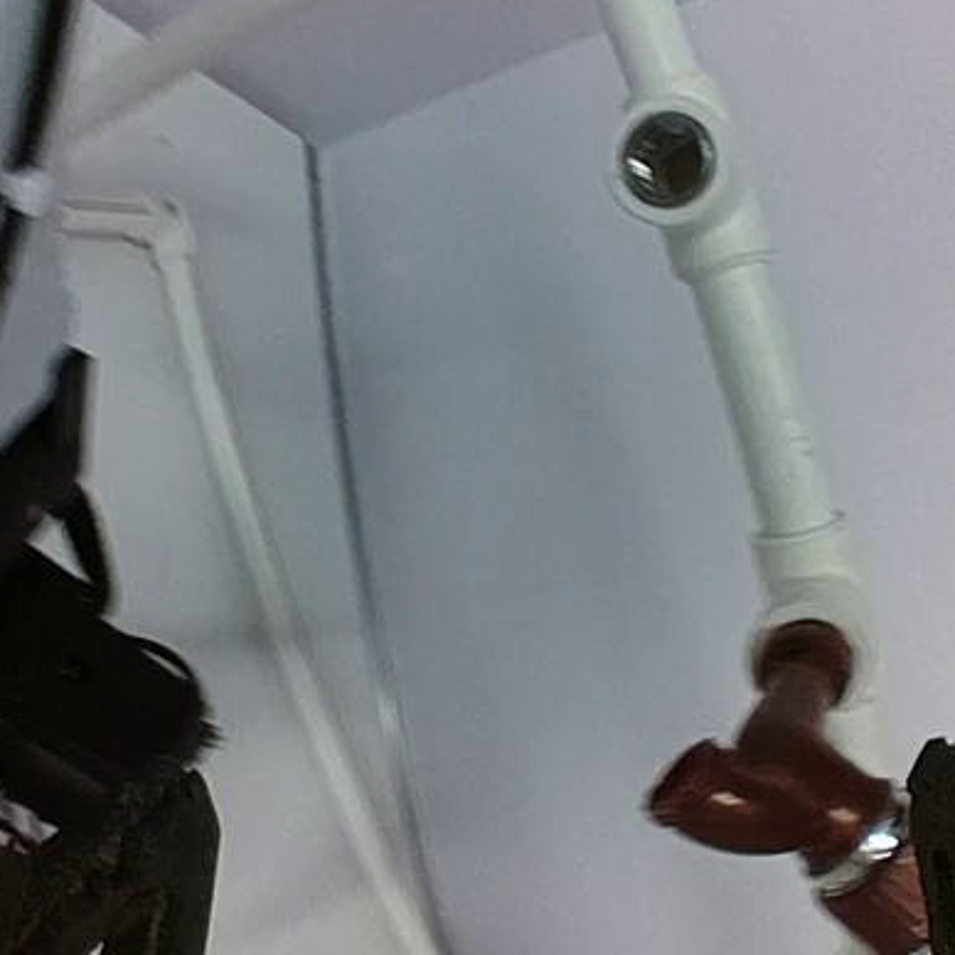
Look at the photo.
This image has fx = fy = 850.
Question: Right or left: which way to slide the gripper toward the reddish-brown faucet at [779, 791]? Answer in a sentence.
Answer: Aligning the TCP with the reddish-brown faucet at [779, 791] requires a shift to the right.

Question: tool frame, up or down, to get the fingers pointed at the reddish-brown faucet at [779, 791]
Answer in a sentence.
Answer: For pointing at the reddish-brown faucet at [779, 791], the required vertical shift in the tool frame is down.

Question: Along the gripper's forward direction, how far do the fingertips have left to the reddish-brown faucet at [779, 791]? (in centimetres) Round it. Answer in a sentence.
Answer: In the pointing direction, the distance still to close between the jaws and the reddish-brown faucet at [779, 791] is 4 centimetres.

